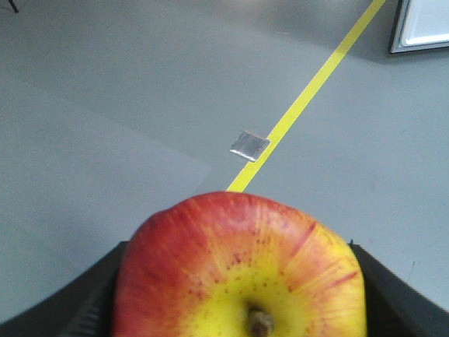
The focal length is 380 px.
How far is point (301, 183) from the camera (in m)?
1.329
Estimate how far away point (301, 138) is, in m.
1.451
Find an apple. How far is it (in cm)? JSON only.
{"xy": [234, 284], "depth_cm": 9.4}
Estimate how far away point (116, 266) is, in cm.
10.2
